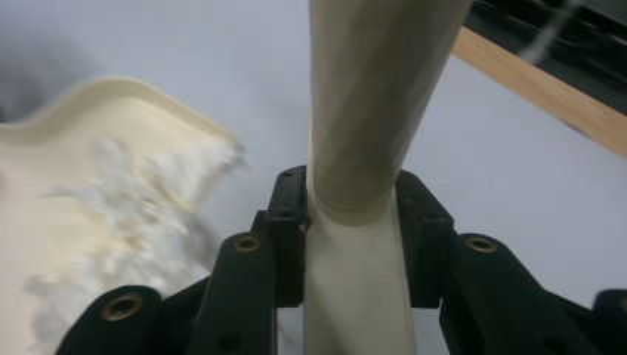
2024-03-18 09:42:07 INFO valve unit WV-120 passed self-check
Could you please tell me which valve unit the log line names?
WV-120
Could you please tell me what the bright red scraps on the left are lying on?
The scraps are white, not red; they're on a cream-colored piece.
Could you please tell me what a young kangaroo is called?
A joey
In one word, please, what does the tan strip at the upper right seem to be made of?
Wood
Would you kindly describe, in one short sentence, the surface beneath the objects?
It is a plain, pale, smooth surface.
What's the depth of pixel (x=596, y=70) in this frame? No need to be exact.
About 146 centimetres from the camera.
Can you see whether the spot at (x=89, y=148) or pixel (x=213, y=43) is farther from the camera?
Looks like pixel (x=213, y=43).
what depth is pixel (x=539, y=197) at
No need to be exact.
Pixel (x=539, y=197) sits about 24 centimetres away.
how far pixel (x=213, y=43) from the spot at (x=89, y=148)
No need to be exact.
Somewhere around 14 centimetres.
